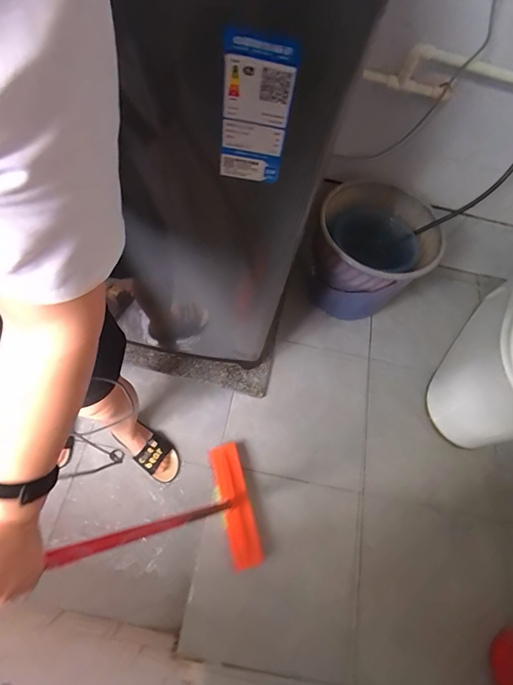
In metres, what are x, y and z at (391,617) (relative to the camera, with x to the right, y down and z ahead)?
(0.306, 0.623, 0.783)

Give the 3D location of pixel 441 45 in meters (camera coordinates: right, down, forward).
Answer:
(0.360, -0.578, 0.673)

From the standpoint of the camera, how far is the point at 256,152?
36.4 centimetres

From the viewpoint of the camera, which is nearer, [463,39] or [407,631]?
[463,39]

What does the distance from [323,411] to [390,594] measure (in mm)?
442

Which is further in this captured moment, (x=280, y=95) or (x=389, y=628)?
(x=389, y=628)

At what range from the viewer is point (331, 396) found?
3.296 feet

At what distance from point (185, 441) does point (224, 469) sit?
0.25 meters

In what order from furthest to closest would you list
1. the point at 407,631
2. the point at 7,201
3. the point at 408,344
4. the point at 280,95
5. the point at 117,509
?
1. the point at 408,344
2. the point at 117,509
3. the point at 407,631
4. the point at 280,95
5. the point at 7,201

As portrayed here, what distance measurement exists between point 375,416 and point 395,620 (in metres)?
0.49

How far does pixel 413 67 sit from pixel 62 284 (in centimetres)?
82.9

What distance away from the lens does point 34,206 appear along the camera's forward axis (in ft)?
0.58

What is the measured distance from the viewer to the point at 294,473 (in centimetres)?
91.4

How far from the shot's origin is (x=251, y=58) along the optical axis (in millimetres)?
298

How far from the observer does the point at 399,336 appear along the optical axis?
1127mm

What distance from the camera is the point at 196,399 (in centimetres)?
108.4

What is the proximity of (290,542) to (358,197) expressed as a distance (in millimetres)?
901

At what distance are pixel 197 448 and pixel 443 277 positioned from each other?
101.0 centimetres

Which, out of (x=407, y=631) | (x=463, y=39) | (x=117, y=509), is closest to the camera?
(x=463, y=39)

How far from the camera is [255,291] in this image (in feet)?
2.46

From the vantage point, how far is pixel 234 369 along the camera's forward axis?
0.99 meters

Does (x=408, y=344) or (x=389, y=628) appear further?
(x=408, y=344)

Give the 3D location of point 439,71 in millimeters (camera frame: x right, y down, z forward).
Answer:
(365, -539, 685)
